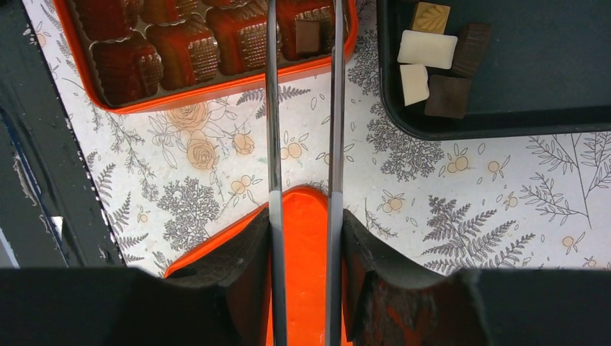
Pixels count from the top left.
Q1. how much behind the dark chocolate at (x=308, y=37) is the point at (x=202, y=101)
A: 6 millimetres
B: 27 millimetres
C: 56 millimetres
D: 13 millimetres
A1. C

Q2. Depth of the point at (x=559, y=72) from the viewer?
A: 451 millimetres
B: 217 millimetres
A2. B

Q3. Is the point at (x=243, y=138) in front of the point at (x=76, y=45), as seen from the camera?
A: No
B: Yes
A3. A

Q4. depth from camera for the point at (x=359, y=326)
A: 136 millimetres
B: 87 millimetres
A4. B

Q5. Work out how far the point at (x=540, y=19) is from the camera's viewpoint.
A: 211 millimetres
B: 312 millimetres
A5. A

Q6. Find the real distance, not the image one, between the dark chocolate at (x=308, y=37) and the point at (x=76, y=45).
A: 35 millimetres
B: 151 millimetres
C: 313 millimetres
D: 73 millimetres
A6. B

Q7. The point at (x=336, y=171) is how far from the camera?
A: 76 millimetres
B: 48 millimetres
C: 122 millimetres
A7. C

